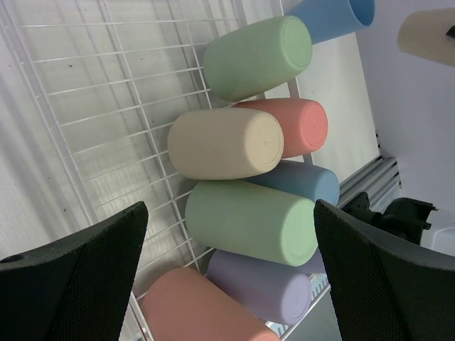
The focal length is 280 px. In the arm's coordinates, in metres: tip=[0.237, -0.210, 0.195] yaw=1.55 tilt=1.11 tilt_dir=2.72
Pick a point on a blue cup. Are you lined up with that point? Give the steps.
Blue cup: at (329, 19)
Spot straight below the gripper: (121, 201)
Gap right in the picture ≈ 0.248 m
Gap up in the picture ≈ 0.256 m
Picture right, in the arm's axes = (cos(yaw), sin(yaw)) = (cos(1.55), sin(1.55)) = (0.021, 1.000)
Picture up, in the arm's axes = (-sin(yaw), cos(yaw)) = (-1.000, 0.021)
Move = gap right · picture right + gap up · picture up = 0.248 · (0.021, 1.000) + 0.256 · (-1.000, 0.021) = (-0.251, 0.253) m
Target = tip + move = (0.237, -0.210) + (-0.251, 0.253) = (-0.014, 0.043) m
Length of the move = √((-0.251)² + 0.253²) = 0.356 m
Lined up (within 0.02 m)? 0.356 ≥ 0.02, so no
